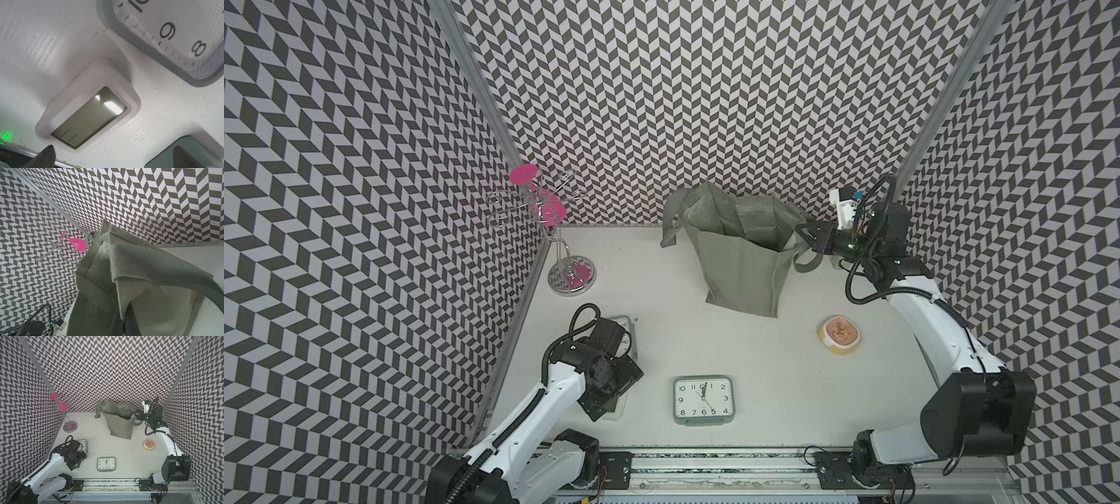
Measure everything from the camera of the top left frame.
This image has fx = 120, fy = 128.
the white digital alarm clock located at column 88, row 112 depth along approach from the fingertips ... 1.7 centimetres
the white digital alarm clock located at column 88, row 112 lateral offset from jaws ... left: 1.4 centimetres
